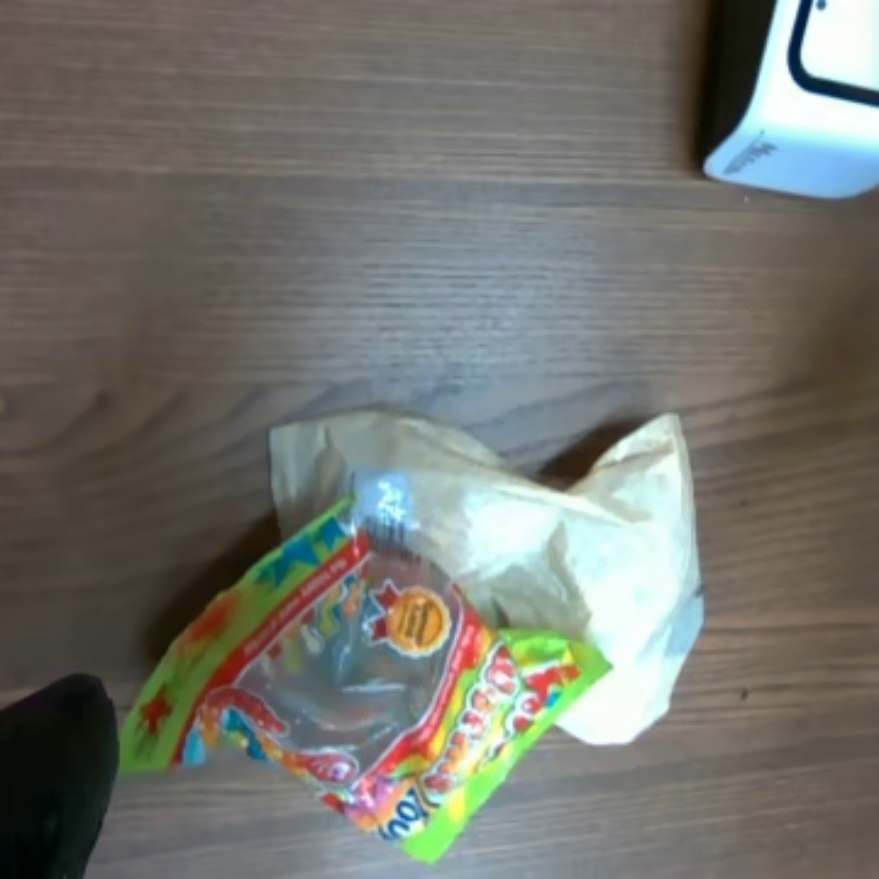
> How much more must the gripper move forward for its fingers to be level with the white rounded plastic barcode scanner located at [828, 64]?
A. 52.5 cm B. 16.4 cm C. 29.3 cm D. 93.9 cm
C.
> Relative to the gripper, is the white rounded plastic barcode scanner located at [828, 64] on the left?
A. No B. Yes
A.
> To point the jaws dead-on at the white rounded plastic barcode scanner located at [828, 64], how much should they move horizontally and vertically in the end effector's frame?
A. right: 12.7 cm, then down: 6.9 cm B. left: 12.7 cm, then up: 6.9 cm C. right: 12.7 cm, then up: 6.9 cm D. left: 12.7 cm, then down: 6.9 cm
C.
